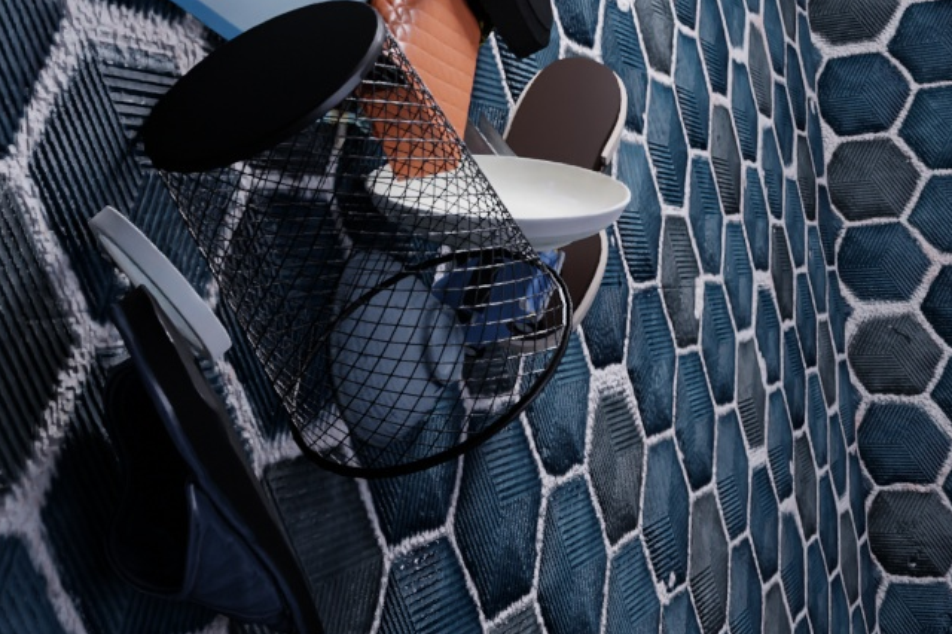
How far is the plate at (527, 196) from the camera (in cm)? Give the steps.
Edge pixels: (367, 179), (618, 218)
Real size across the view ~ 17.7 cm
Apparent size = sqrt((618 - 367)**2 + (218 - 179)**2) = 254 px
Focal length ~ 1360 px
Distance from the camera = focal length * real size / apparent size = 1360 * 17.7 / 254 = 94.8 cm
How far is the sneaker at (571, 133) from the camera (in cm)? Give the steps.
Edge pixels: (469, 125), (581, 320)
Real size across the view ~ 19.2 cm
Apparent size = sqrt((581 - 469)**2 + (320 - 125)**2) = 225 px
Distance from the camera = focal length * real size / apparent size = 1360 * 19.2 / 225 = 116.1 cm
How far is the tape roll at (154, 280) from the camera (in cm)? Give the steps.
Edge pixels: (95, 215), (226, 352)
Real size across the view ~ 9.4 cm
Apparent size = sqrt((226 - 95)**2 + (352 - 215)**2) = 190 px
Distance from the camera = focal length * real size / apparent size = 1360 * 9.4 / 190 = 67.3 cm
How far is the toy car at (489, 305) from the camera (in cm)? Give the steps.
Edge pixels: (435, 296), (559, 250)
Real size across the view ~ 9.5 cm
Apparent size = sqrt((559 - 435)**2 + (296 - 250)**2) = 132 px
Distance from the camera = focal length * real size / apparent size = 1360 * 9.5 / 132 = 97.9 cm
